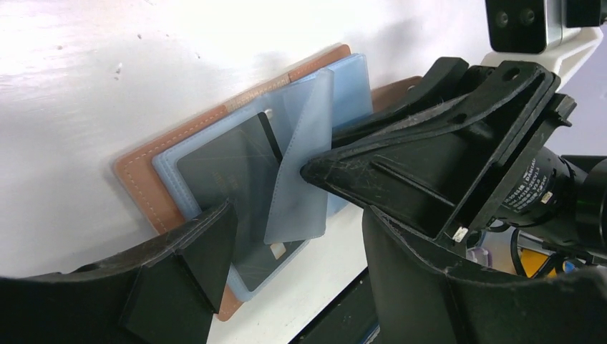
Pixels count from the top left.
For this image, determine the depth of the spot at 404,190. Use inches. The spot at 404,190 sits about 6.5 inches away.
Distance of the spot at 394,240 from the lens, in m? Around 0.095 metres.
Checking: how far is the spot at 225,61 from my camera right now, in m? 0.155 metres, roughly.
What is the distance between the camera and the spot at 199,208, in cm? It's 14.6 centimetres away.
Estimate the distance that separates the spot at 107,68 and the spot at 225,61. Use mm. Roughly 53 millimetres in a straight line.
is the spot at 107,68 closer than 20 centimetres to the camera yep
